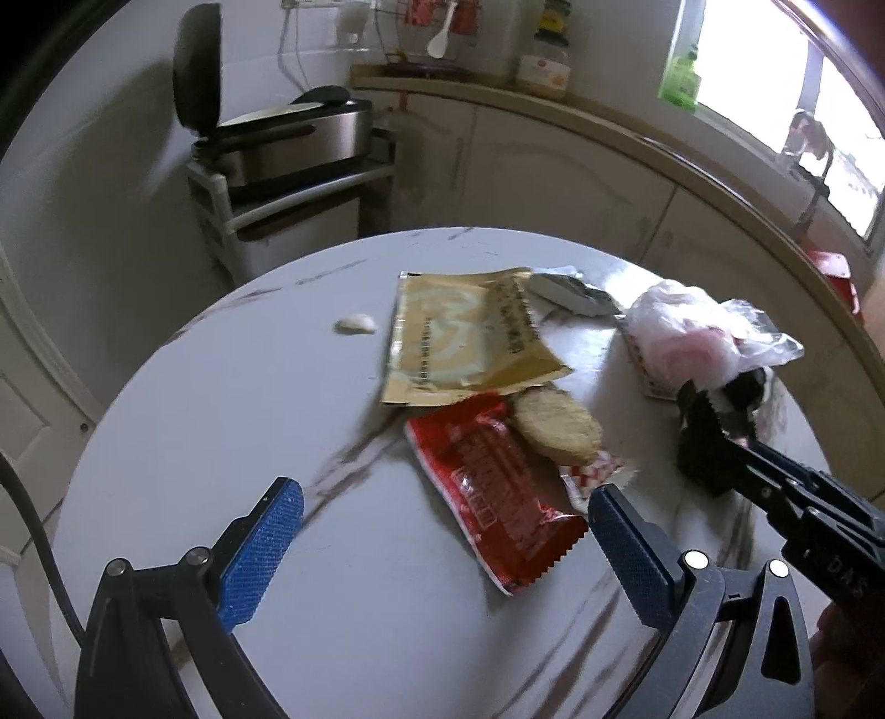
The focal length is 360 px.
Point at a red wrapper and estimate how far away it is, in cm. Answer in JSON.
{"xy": [498, 498], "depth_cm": 12.3}
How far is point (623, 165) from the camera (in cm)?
44.2
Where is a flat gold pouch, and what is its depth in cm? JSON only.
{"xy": [459, 332], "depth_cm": 16.9}
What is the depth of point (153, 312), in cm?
63.9
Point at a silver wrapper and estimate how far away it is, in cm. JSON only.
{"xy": [570, 293], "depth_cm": 20.0}
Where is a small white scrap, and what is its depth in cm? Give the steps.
Location: (357, 325)
Endpoints: (334, 325), (374, 323)
Size in the image = √((374 − 334)² + (325 − 323)²) = 40 px
Actual size ≈ 2.1 cm
Distance from the camera = focal length × actual size ÷ size in the image = 360 × 2.1 ÷ 40 = 18.9 cm
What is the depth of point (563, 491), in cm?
13.1
